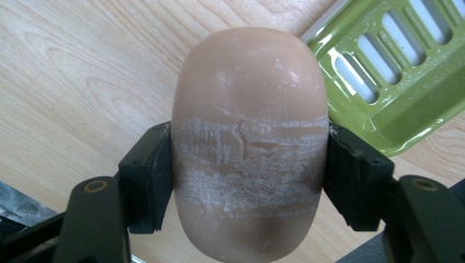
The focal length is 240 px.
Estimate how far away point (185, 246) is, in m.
0.23
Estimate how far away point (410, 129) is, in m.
0.15
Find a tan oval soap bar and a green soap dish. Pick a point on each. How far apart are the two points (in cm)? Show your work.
Tan oval soap bar: pixel (249, 122), depth ≈ 7.2 cm
Green soap dish: pixel (386, 45), depth ≈ 15.2 cm
Offset across the image ≈ 10.7 cm
Depth offset = 15.2 - 7.2 = 8.0 cm
Distance = sqrt(offset across the image^2 + depth offset^2) = sqrt(10.7^2 + 8.0^2) = 13.4 cm
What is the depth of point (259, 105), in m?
0.07
